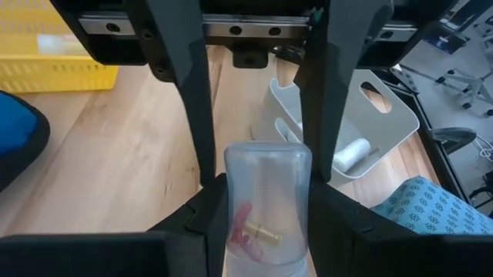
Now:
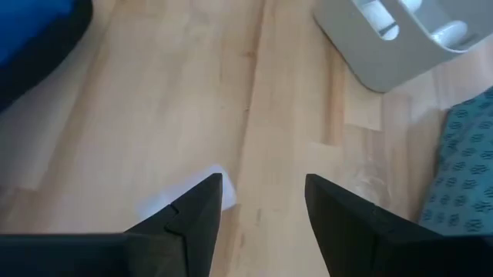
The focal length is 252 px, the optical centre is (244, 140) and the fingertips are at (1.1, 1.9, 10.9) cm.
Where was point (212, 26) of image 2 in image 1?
[162, 146]
